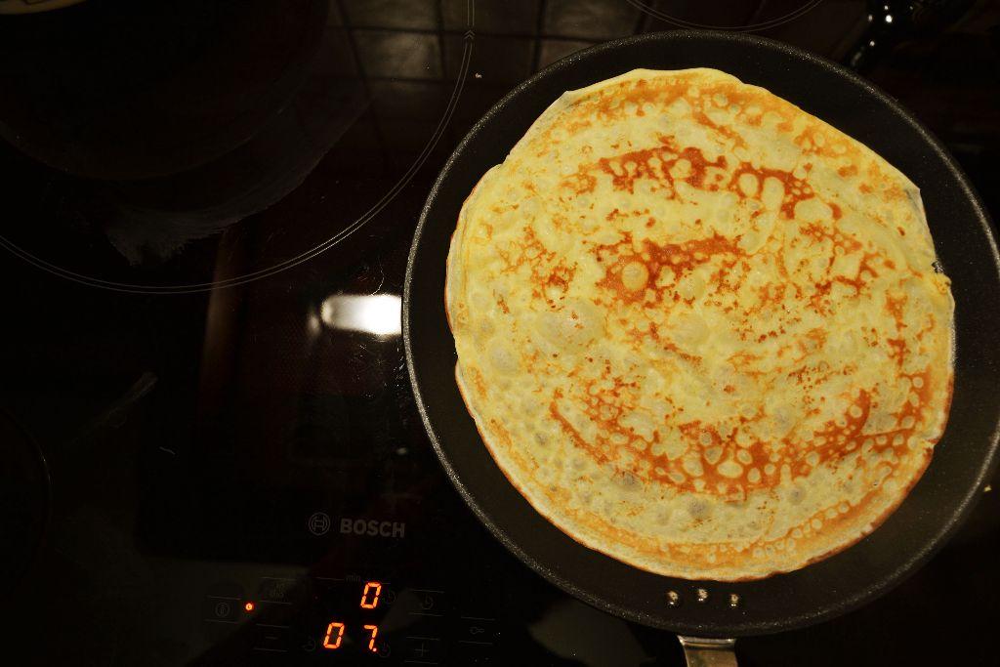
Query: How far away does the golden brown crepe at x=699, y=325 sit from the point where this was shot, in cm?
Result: About 34.3 centimeters.
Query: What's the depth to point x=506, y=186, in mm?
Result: About 370 millimeters.
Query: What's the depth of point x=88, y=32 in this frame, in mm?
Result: About 401 millimeters.
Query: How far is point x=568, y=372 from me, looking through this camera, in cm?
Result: About 35.5 centimeters.
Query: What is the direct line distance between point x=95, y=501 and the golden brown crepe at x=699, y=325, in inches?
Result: About 11.3 inches.
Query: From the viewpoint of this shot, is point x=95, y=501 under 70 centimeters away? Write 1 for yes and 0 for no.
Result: 1
